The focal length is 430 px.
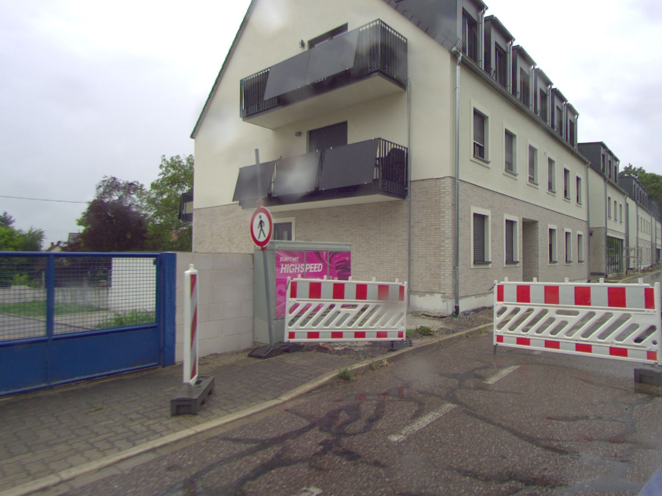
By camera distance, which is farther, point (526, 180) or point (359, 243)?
point (526, 180)

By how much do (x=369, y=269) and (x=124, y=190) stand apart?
34437 mm

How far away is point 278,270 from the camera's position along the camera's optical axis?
268 inches

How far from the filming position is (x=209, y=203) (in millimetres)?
17982

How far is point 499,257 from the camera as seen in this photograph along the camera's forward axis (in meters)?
13.0

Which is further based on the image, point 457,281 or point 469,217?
point 469,217

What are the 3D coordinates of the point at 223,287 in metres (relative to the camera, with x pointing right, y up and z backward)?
(-1.65, -0.58, -6.63)

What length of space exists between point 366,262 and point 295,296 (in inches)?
235

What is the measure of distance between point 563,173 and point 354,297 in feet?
52.7

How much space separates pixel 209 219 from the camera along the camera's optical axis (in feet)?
58.8

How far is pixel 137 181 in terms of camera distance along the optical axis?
4166 centimetres

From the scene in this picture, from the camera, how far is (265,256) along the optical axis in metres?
6.83

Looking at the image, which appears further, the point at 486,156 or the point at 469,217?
the point at 486,156

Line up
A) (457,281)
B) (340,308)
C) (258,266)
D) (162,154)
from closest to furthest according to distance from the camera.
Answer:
1. (258,266)
2. (340,308)
3. (457,281)
4. (162,154)

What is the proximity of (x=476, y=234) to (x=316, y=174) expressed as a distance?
15.7ft

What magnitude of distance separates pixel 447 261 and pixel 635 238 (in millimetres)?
37662

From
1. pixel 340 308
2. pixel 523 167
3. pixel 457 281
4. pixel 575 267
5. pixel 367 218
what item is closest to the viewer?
pixel 340 308

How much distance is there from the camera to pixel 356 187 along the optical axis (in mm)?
11038

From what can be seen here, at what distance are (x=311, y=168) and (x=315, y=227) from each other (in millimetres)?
2447

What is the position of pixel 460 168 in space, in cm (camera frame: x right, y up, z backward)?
(338, 199, -1112)

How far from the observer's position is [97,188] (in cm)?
3960

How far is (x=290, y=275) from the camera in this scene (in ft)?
22.7

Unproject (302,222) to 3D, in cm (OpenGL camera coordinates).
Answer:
(-94, 82, -1421)
